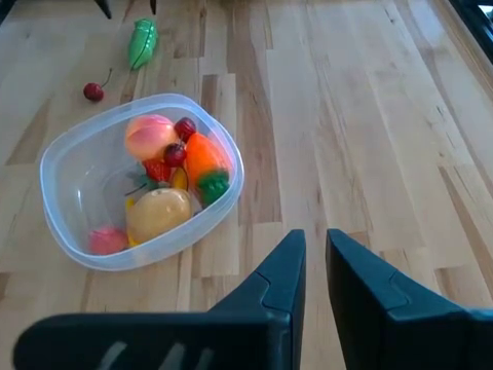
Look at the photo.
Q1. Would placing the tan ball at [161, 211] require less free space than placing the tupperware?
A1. yes

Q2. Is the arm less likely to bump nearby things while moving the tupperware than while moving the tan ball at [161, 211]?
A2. no

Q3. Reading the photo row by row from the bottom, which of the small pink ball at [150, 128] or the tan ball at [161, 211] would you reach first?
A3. the tan ball

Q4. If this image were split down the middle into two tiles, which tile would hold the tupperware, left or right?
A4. left

